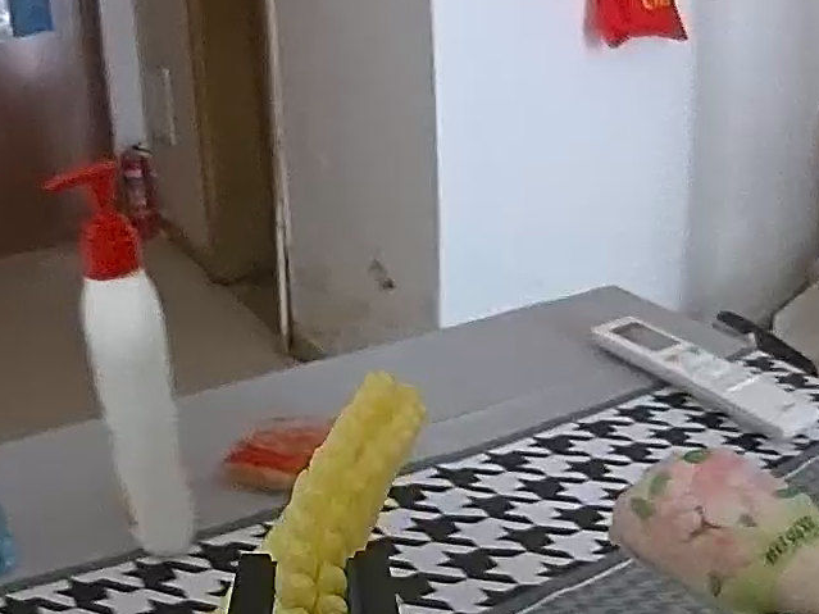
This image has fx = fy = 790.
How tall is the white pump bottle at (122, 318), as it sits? 16 cm
